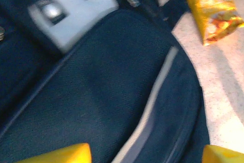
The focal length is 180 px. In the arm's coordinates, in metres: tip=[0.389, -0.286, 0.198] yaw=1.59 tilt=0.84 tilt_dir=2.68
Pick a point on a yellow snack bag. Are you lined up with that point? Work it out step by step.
Yellow snack bag: pixel (213, 9)
Spot straight below the gripper: (100, 144)
Offset right in the image ≈ 0.235 m
Offset up in the image ≈ 0.271 m
Image right, in the arm's axes = (cos(yaw), sin(yaw)) = (cos(1.59), sin(1.59)) = (-0.019, 1.000)
Image up, in the arm's axes = (-sin(yaw), cos(yaw)) = (-1.000, -0.019)
Move = offset right × image right + offset up × image up = 0.235 × (-0.019, 1.000) + 0.271 × (-1.000, -0.019) = (-0.275, 0.230) m
Target = tip + move = (0.389, -0.286) + (-0.275, 0.230) = (0.114, -0.056) m
Distance to move = √((-0.275)² + 0.230²) = 0.359 m
Lined up (within 0.02 m)? 0.359 ≥ 0.02, so no
